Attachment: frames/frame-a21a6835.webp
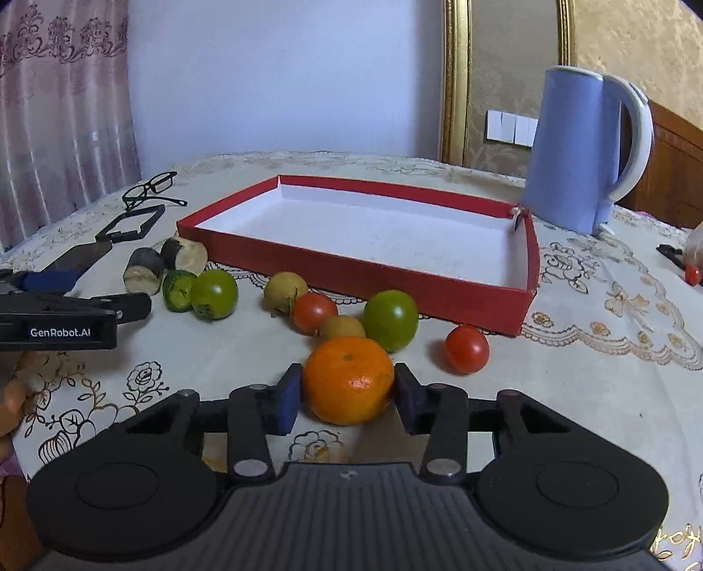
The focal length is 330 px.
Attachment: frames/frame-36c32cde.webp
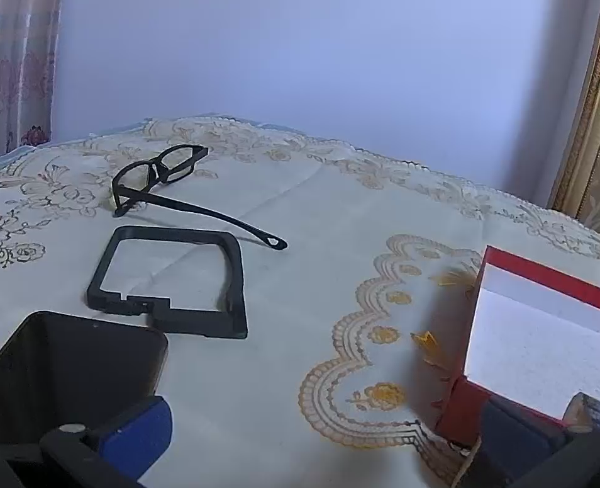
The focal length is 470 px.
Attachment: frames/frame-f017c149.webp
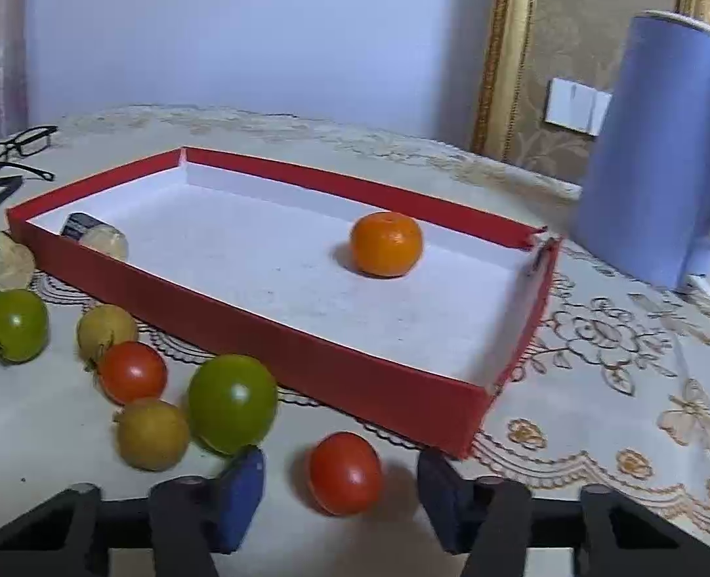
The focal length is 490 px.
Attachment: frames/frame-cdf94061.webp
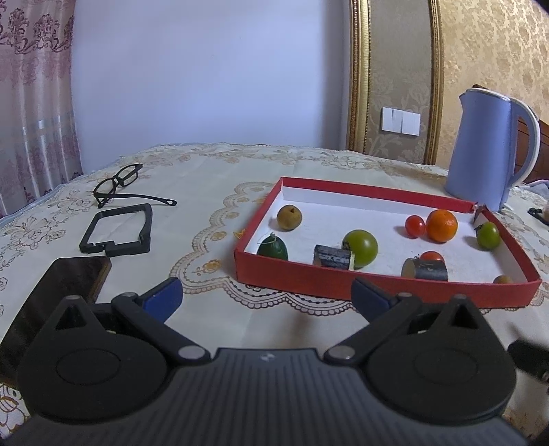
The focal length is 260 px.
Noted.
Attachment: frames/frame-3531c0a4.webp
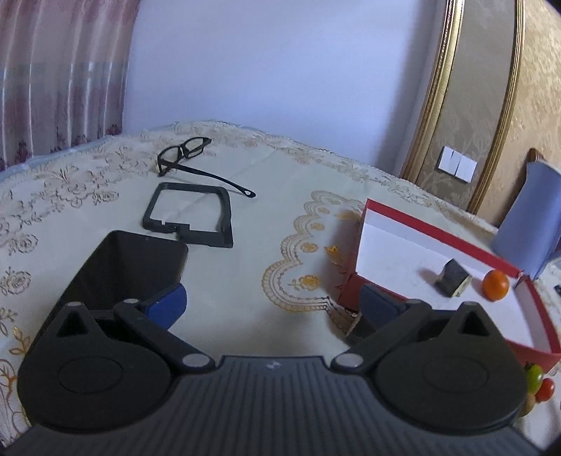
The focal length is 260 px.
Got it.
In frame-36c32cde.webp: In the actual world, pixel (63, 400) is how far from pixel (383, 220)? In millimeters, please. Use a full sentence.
A straight line from pixel (63, 400) to pixel (383, 220) would be 349 millimetres long.
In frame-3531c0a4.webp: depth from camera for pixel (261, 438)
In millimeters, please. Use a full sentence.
Measured from the camera, pixel (261, 438) is 36 millimetres away.
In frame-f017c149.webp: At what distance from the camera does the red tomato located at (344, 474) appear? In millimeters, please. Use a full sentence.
The red tomato located at (344, 474) has a depth from the camera of 144 millimetres.
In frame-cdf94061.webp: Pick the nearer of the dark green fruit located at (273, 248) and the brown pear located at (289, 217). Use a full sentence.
Between the dark green fruit located at (273, 248) and the brown pear located at (289, 217), the one that comes first in depth is the dark green fruit.
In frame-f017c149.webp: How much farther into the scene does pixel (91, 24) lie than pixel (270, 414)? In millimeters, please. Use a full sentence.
The front-to-back separation from pixel (270, 414) back to pixel (91, 24) is 847 millimetres.
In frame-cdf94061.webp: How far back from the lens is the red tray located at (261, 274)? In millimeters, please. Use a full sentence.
The distance between the lens and the red tray located at (261, 274) is 201 millimetres.
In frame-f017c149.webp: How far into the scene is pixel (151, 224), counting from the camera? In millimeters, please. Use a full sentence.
Pixel (151, 224) is at a depth of 338 millimetres.
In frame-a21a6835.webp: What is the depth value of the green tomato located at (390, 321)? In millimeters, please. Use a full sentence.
The z-distance from the camera to the green tomato located at (390, 321) is 179 millimetres.
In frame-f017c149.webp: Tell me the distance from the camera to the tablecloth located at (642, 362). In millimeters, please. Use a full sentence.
From the lens, the tablecloth located at (642, 362) is about 251 millimetres away.
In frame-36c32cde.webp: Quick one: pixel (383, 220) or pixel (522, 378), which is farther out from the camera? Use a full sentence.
Between pixel (522, 378) and pixel (383, 220), the greater distance from the camera belongs to pixel (383, 220).
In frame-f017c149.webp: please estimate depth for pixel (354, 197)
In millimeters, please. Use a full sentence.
Measured from the camera, pixel (354, 197) is 362 millimetres away.
